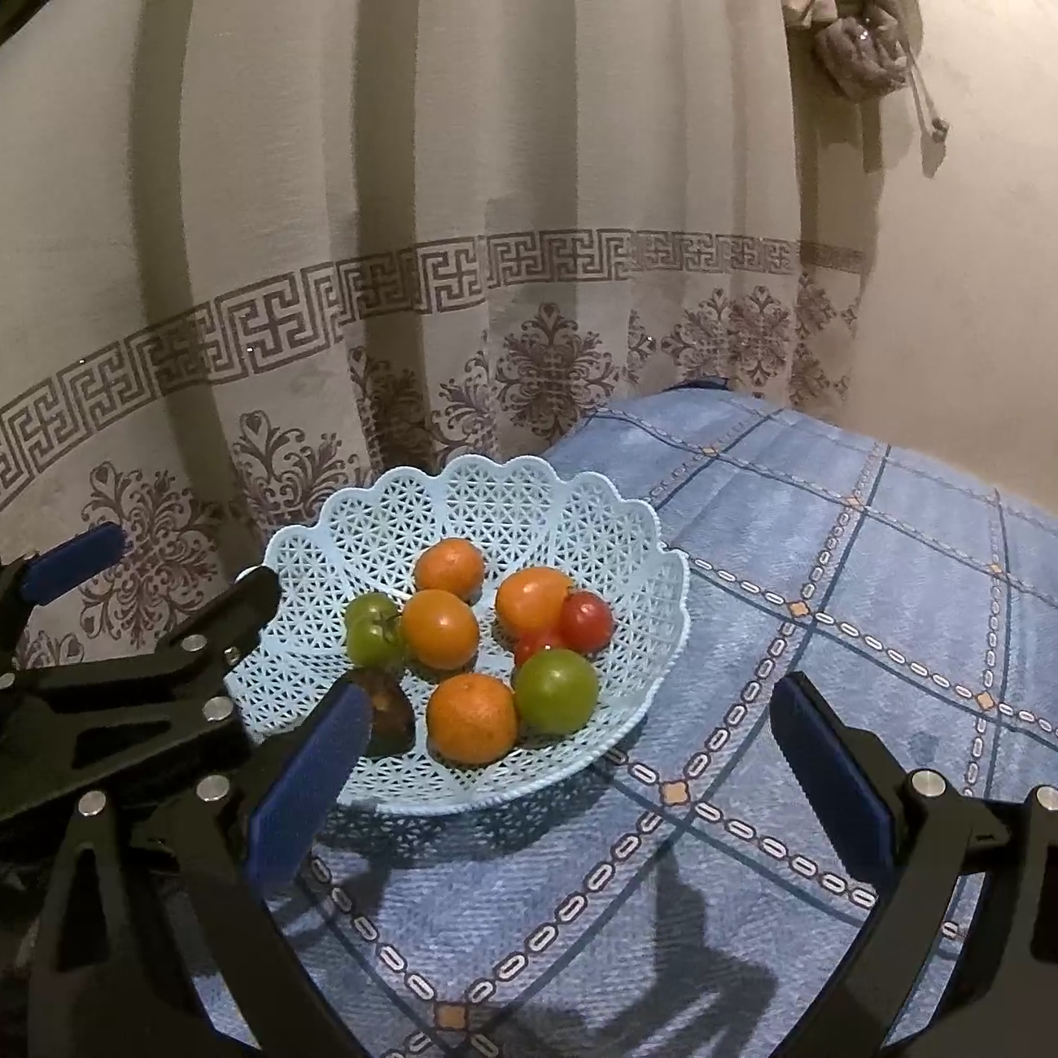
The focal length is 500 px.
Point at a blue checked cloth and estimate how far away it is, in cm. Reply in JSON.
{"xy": [671, 902], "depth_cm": 14.5}
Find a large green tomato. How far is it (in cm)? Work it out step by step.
Location: (554, 684)
Edges: (514, 691), (597, 691)
Apparent span = 597 − 514 = 83 px
Actual span ≈ 3.2 cm
Depth = focal length × actual span ÷ apparent span = 500 × 3.2 ÷ 83 = 19.3 cm
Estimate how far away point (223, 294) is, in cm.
19.4
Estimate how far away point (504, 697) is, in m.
0.190
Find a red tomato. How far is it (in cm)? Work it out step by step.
Location: (585, 626)
Edges: (560, 615), (613, 629)
Apparent span = √((613 − 560)² + (629 − 615)²) = 55 px
Actual span ≈ 2.5 cm
Depth = focal length × actual span ÷ apparent span = 500 × 2.5 ÷ 55 = 22.7 cm
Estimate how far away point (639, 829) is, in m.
0.171
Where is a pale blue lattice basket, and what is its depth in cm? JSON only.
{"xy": [518, 512], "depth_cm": 29.7}
